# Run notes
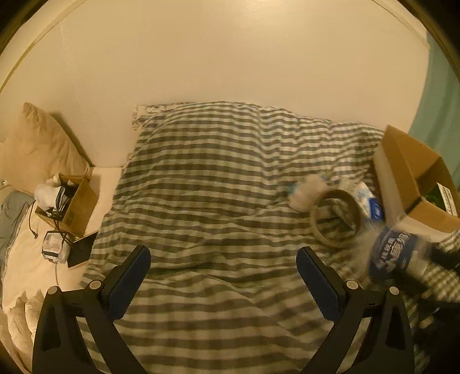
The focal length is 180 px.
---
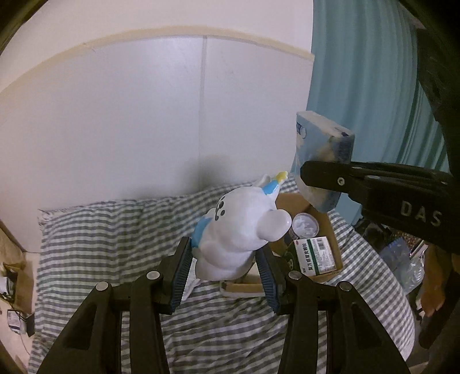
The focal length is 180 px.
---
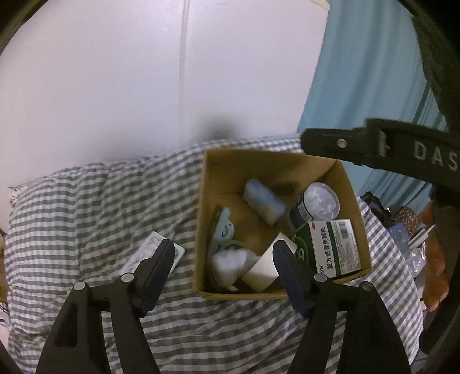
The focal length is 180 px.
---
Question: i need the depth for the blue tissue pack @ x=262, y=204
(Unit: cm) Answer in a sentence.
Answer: In this image, the depth of the blue tissue pack @ x=262, y=204 is roughly 27.3 cm.

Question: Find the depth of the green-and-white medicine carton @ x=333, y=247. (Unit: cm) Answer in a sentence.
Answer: The green-and-white medicine carton @ x=333, y=247 sits 17.6 cm from the camera.

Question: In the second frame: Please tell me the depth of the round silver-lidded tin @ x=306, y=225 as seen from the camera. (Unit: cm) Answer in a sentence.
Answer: The depth at the round silver-lidded tin @ x=306, y=225 is 33.3 cm.

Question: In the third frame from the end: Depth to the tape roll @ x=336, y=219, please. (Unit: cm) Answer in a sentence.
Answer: The distance from the camera to the tape roll @ x=336, y=219 is 23.9 cm.

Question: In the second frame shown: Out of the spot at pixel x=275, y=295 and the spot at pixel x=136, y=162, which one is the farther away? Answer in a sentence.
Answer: Comparing the spot at pixel x=275, y=295 with the spot at pixel x=136, y=162, the object at greater depth is the spot at pixel x=136, y=162.

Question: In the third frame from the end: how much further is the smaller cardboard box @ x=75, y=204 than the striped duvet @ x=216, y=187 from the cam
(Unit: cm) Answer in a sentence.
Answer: The smaller cardboard box @ x=75, y=204 is farther from the camera than the striped duvet @ x=216, y=187 by 7.8 cm.

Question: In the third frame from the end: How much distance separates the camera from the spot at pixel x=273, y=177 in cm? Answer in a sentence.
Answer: The spot at pixel x=273, y=177 is at a depth of 29.0 cm.

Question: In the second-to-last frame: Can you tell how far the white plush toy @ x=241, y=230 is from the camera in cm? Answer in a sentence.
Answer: In camera coordinates, the white plush toy @ x=241, y=230 has a depth of 9.8 cm.

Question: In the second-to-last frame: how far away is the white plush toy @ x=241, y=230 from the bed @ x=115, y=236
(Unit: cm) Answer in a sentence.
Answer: The estimated distance from the white plush toy @ x=241, y=230 to the bed @ x=115, y=236 is 38.5 cm.

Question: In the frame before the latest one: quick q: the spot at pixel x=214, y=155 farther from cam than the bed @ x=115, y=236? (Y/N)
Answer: Y

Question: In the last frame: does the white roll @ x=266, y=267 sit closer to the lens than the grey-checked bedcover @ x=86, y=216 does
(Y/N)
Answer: Y

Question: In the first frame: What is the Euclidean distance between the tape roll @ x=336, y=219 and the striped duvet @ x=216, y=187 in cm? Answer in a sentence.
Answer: The distance separating the tape roll @ x=336, y=219 and the striped duvet @ x=216, y=187 is roughly 20.1 cm.

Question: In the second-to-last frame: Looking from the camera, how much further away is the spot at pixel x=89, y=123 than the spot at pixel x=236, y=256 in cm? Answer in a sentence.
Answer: Along the optical axis, the spot at pixel x=89, y=123 is offset behind the spot at pixel x=236, y=256 by 19.2 cm.

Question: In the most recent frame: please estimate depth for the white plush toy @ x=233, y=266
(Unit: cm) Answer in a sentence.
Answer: The white plush toy @ x=233, y=266 appears at a camera distance of 19.7 cm.

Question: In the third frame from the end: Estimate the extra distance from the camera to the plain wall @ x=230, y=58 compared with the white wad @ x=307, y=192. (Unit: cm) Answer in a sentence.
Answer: Taking the white wad @ x=307, y=192 as the reference, the plain wall @ x=230, y=58 is farther away by 6.0 cm.

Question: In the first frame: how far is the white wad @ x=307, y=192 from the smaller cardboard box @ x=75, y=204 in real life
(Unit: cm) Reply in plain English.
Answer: Straight-line distance, the smaller cardboard box @ x=75, y=204 to the white wad @ x=307, y=192: 53.5 cm.

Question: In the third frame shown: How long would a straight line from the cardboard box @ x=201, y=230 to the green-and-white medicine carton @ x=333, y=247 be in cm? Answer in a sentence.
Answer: Going straight from the cardboard box @ x=201, y=230 to the green-and-white medicine carton @ x=333, y=247 covers 15.9 cm.

